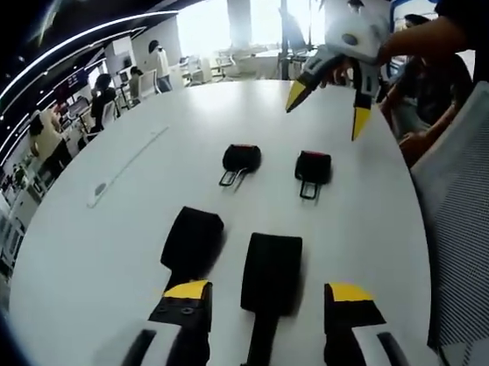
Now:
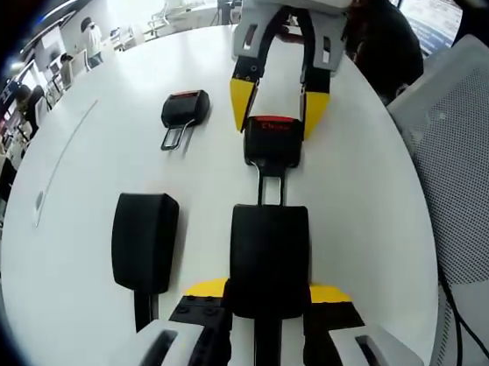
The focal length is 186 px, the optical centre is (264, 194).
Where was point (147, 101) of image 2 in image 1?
[211, 138]
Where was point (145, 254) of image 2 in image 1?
[191, 250]
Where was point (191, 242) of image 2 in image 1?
[225, 253]
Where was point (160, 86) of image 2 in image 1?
[224, 127]
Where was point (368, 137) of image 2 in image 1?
[384, 199]
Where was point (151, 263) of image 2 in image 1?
[193, 257]
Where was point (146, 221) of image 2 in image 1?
[199, 229]
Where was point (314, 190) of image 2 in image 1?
[324, 236]
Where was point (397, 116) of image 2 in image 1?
[418, 180]
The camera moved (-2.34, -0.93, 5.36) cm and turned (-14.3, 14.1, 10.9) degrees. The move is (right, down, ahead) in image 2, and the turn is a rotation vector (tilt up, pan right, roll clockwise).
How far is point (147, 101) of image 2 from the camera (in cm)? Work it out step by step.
In image 1: (211, 138)
Lens distortion: too large to triangulate
Estimated depth ≈ 21.1 cm
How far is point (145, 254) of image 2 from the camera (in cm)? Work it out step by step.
In image 1: (191, 250)
Lens distortion: too large to triangulate
Estimated depth ≈ 10.1 cm
